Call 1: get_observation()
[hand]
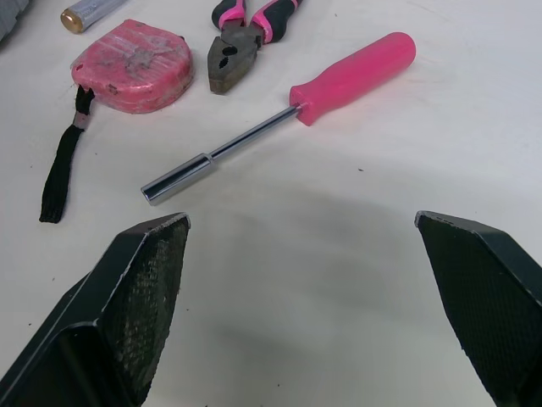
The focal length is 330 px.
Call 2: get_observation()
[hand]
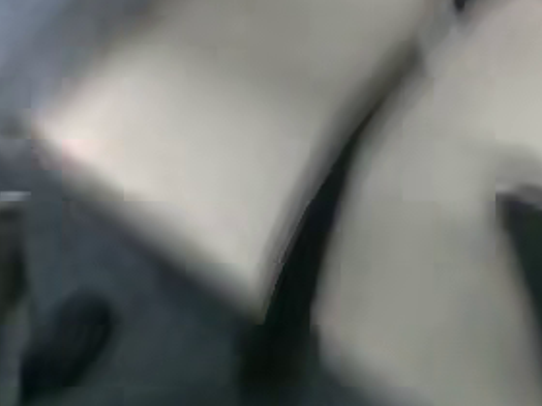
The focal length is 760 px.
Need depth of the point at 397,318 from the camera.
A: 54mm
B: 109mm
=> B: 109mm
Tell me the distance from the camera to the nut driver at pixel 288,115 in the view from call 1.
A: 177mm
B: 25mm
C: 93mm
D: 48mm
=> A: 177mm
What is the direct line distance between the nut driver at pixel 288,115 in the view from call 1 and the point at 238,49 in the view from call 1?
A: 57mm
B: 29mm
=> A: 57mm
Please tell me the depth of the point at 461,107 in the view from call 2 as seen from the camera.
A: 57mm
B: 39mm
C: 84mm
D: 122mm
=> D: 122mm
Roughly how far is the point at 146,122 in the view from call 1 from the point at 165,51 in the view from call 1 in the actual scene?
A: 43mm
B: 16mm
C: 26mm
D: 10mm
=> A: 43mm
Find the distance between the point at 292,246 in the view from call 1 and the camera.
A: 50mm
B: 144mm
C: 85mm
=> B: 144mm
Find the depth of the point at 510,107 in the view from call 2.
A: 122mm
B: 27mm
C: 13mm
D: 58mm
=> A: 122mm
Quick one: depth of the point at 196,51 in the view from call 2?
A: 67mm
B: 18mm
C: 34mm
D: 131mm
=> D: 131mm
